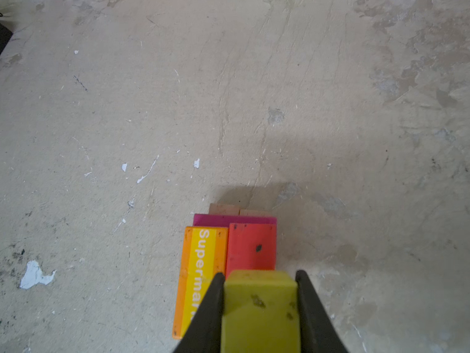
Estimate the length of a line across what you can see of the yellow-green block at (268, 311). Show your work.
Real size ≈ 2.7 cm
Edges: (223, 311), (297, 311)
Size in pixels = 297 - 223 = 74 px
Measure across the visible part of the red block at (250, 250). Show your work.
Real size ≈ 3.0 cm
Edges: (227, 250), (276, 251)
Size in pixels = sqrt((276 - 227)^2 + (251 - 250)^2) = 49 px
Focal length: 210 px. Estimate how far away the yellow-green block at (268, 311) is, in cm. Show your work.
Distance from the camera = focal length * real size / size in pixels = 210 * 2.7 / 74 = 7.7 cm
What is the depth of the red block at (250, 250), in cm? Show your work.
Distance from the camera = focal length * real size / size in pixels = 210 * 3.0 / 49 = 12.9 cm
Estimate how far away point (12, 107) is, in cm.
23.4
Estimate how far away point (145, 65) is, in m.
0.233
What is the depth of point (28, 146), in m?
0.217
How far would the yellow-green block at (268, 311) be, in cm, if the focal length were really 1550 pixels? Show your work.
Distance from the camera = focal length * real size / size in pixels = 1550 * 2.7 / 74 = 56.6 cm
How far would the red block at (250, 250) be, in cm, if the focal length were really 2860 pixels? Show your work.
Distance from the camera = focal length * real size / size in pixels = 2860 * 3.0 / 49 = 175.1 cm
